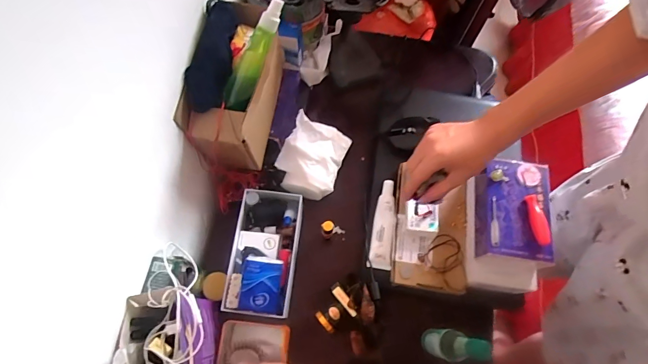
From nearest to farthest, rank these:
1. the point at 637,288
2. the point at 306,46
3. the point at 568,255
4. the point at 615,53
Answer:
the point at 615,53
the point at 637,288
the point at 568,255
the point at 306,46

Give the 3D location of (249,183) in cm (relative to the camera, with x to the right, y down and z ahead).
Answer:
(-12.7, 0.2, 63.0)

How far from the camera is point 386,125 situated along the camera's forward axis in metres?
0.67

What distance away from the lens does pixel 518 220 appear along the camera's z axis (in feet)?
1.66

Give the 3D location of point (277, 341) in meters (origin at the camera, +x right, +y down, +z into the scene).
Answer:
(-0.080, 0.273, 0.627)

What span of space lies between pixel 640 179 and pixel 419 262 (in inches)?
11.84

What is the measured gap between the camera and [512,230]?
501mm

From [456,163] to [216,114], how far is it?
1.038ft

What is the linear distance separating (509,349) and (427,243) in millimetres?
670

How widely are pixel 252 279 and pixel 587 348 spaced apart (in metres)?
0.55

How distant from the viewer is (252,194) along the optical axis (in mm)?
597

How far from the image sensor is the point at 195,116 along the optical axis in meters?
0.48

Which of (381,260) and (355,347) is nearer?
(355,347)

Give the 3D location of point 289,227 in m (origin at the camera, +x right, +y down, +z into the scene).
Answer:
(-0.056, 0.073, 0.586)

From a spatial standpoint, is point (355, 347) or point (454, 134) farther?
point (355, 347)

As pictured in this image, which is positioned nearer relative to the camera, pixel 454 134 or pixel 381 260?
pixel 454 134

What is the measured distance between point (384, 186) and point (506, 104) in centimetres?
23.2

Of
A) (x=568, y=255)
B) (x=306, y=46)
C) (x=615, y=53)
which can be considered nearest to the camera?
(x=615, y=53)

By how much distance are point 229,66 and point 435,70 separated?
0.46m

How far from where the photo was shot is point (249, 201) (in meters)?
0.60

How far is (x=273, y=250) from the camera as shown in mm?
573

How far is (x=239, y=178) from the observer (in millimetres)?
611

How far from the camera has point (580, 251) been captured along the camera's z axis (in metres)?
0.54
